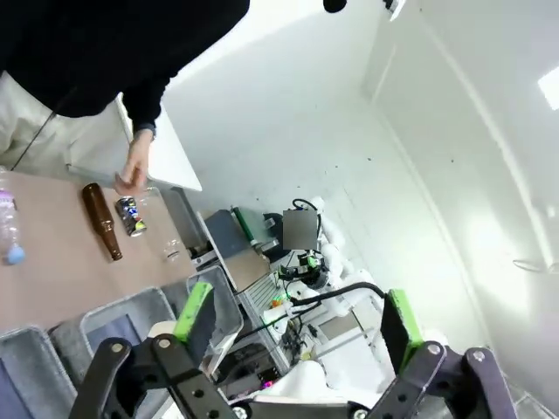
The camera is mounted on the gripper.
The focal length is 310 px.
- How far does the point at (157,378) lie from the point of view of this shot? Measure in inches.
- 3.5 inches.
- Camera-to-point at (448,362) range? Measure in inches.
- 3.5 inches.
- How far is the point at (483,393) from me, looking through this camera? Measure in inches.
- 2.7 inches.
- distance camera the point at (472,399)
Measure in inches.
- 3.1 inches.
